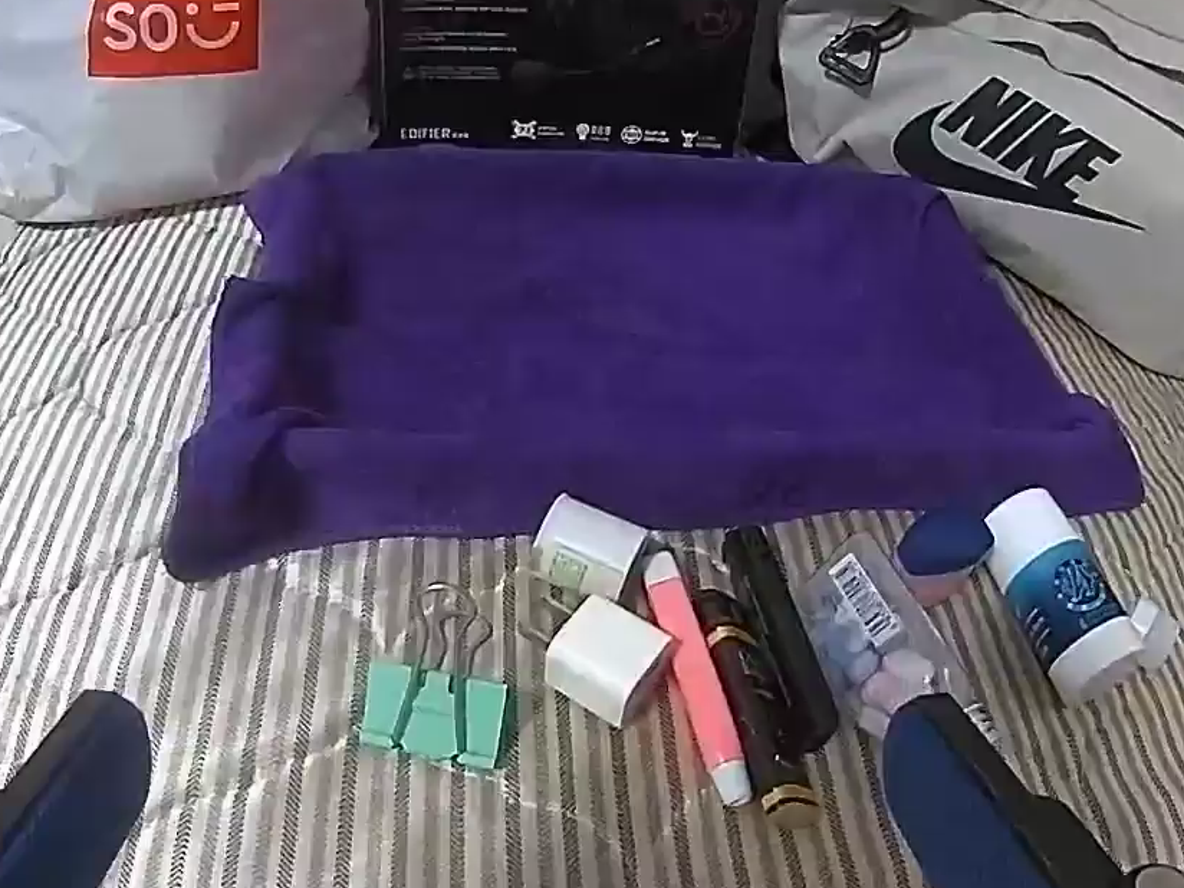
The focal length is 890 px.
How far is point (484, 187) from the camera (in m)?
0.429
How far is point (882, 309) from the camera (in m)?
0.401
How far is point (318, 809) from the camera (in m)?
0.233
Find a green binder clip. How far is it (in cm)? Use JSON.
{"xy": [424, 704], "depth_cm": 24.6}
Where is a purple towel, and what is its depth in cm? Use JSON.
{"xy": [456, 341], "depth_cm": 37.1}
